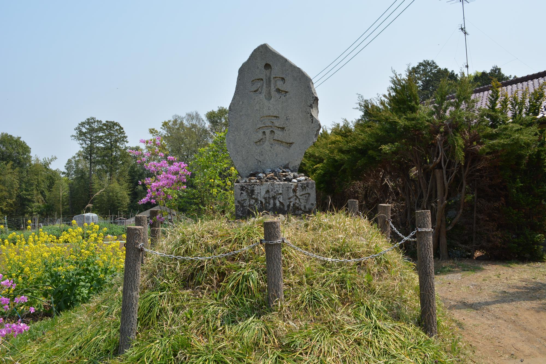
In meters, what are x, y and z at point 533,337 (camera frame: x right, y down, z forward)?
(2.92, 1.75, 4.30)

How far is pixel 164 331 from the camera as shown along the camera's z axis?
3510mm

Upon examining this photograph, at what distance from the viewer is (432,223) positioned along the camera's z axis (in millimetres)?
8453

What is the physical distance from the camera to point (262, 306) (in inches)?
145

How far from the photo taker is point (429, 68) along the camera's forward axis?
31.7 meters

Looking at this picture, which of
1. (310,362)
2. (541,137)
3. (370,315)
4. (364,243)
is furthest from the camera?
(541,137)

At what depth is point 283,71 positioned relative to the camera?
6031mm

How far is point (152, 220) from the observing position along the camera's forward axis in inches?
225

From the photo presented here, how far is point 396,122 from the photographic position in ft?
24.5

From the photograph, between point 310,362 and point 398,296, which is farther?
point 398,296

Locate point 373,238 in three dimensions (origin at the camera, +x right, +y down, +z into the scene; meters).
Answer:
(1.25, 0.70, 4.79)

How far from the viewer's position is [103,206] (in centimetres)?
3588

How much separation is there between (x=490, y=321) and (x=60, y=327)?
5.07 m

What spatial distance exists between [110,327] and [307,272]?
6.62 feet

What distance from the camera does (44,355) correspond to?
3.59m

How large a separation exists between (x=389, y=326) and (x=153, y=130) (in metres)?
7.21

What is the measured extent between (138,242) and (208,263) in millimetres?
822

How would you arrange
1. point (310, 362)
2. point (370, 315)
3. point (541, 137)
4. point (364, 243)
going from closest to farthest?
1. point (310, 362)
2. point (370, 315)
3. point (364, 243)
4. point (541, 137)

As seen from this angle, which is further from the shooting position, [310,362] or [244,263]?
[244,263]

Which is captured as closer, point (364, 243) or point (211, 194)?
point (364, 243)

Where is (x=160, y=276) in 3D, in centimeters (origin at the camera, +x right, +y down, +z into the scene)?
(-119, 100, 408)

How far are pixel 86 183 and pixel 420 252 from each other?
41.4 meters

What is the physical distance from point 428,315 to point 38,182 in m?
45.7
